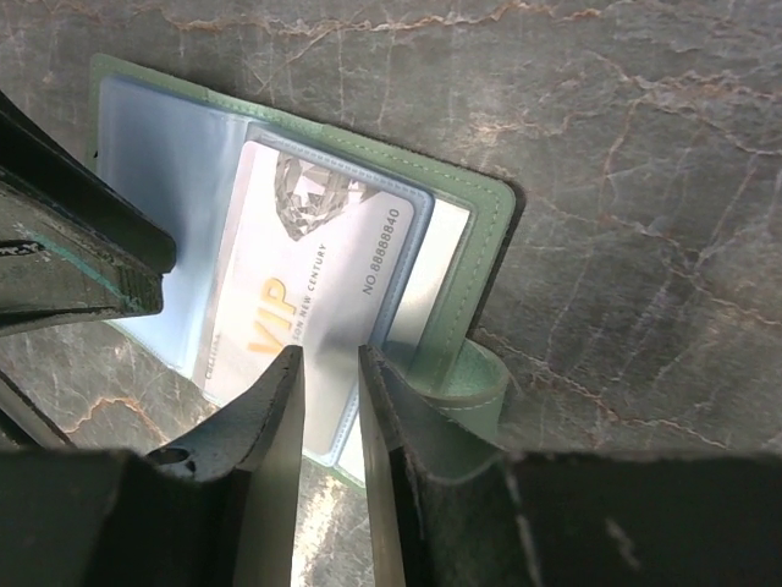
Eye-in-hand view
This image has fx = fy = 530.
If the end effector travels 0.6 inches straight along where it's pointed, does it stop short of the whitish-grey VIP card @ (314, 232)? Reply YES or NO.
YES
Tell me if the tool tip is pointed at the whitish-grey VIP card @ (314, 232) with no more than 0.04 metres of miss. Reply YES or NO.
YES
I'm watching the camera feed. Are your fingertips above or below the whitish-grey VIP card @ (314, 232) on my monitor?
below
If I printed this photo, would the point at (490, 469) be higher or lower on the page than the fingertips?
lower
